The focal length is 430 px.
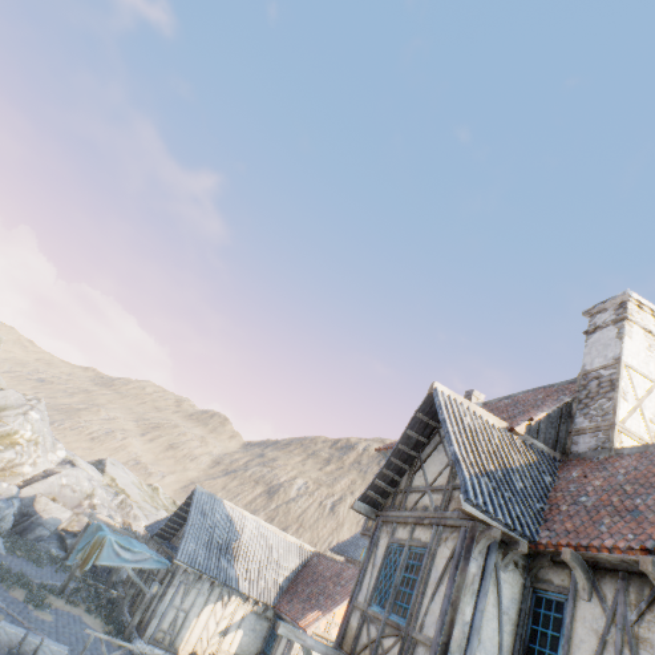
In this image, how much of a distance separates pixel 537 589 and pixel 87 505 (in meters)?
31.9

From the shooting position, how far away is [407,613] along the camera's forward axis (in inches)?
301

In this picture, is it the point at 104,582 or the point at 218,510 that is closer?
the point at 218,510

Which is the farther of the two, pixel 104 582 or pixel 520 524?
pixel 104 582

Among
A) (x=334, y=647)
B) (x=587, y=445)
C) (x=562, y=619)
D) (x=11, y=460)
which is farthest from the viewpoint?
(x=11, y=460)

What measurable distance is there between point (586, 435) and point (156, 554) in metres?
18.0

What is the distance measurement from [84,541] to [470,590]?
18.3 metres

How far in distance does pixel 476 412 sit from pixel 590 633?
5.00 meters

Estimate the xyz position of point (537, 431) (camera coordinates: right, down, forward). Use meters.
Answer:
(5.41, 2.70, 10.93)

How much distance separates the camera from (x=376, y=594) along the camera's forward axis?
8.88 metres

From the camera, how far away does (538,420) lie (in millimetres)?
11086

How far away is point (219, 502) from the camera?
21.4 m

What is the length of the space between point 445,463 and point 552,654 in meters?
3.68

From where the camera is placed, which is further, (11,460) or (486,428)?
(11,460)

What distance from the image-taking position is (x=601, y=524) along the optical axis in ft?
21.4

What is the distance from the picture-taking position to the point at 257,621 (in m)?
19.2

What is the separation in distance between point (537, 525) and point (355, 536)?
23261 millimetres

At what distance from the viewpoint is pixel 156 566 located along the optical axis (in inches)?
707

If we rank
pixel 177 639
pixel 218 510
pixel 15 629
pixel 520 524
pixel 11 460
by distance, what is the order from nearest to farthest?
pixel 520 524 < pixel 15 629 < pixel 177 639 < pixel 218 510 < pixel 11 460

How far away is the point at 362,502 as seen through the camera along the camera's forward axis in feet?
36.0

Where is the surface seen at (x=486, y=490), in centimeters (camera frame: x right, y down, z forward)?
(278, 287, 737)

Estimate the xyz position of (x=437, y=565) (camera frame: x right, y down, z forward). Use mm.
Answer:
(1985, 4302, 7585)

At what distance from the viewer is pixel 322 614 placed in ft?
57.4
